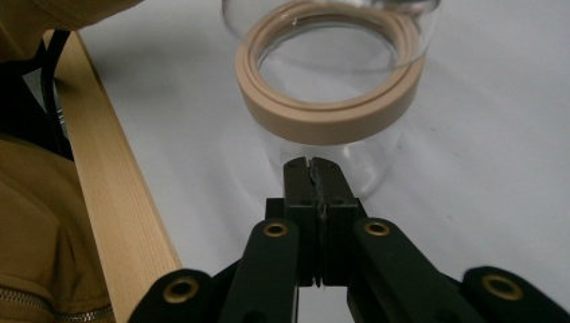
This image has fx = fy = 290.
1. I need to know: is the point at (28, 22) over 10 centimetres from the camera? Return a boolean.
True
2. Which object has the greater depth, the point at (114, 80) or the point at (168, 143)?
The point at (114, 80)
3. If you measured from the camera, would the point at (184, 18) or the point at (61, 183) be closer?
The point at (61, 183)
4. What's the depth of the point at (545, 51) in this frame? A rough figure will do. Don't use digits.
Twenty-two centimetres
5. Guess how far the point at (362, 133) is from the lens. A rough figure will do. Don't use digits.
Eleven centimetres
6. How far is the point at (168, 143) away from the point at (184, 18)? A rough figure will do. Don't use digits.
Sixteen centimetres
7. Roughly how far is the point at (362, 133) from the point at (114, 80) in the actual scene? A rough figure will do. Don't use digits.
Twenty-five centimetres
